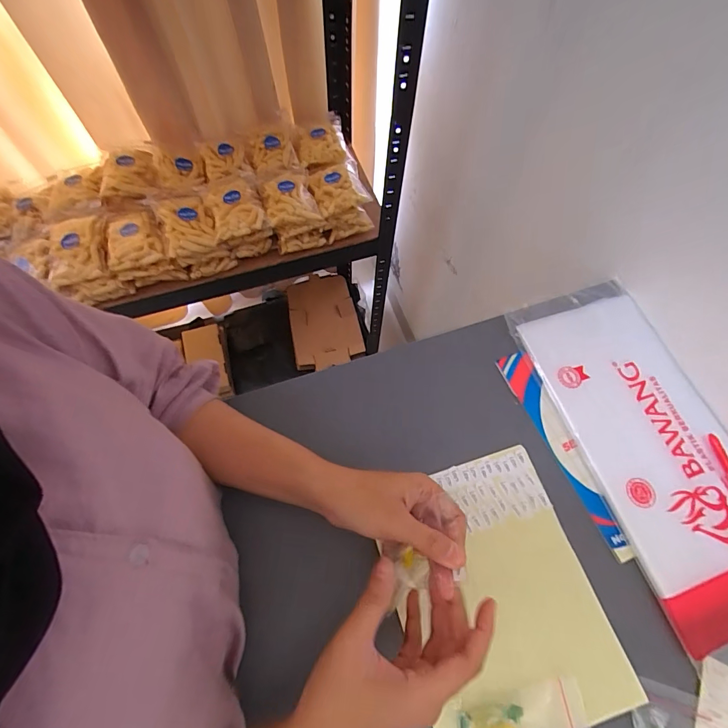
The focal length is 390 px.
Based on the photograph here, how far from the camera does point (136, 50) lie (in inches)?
25.81

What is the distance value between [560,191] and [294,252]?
617 mm

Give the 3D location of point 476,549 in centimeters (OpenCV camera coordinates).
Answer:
(9.8, 16.1, 34.2)

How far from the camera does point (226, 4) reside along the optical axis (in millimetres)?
680

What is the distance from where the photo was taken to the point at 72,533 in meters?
0.187

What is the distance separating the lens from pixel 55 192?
26.49 inches

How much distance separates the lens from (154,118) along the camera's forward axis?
2.389ft

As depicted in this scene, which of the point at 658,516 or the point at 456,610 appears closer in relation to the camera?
the point at 456,610

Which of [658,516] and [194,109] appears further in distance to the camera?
[194,109]

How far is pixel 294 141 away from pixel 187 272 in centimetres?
33.0

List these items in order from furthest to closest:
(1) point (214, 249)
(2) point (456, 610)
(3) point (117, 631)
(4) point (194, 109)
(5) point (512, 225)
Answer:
(5) point (512, 225) > (4) point (194, 109) > (1) point (214, 249) > (2) point (456, 610) > (3) point (117, 631)

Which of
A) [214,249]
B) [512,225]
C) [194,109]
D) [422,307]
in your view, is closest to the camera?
[214,249]

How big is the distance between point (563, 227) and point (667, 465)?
2.488 feet

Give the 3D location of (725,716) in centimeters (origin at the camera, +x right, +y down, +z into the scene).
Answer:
(28.0, 27.3, 30.5)

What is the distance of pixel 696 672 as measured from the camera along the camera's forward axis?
1.027 ft

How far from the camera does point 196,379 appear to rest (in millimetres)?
347

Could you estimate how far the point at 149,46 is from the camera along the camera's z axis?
662 millimetres

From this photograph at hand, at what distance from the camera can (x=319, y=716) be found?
218 millimetres

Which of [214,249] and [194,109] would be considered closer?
[214,249]

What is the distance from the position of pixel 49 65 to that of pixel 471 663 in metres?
0.959

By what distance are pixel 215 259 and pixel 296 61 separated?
21.23 inches

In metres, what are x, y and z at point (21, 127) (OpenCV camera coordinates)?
(-0.615, -0.425, 0.708)

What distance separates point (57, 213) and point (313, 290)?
0.761 m
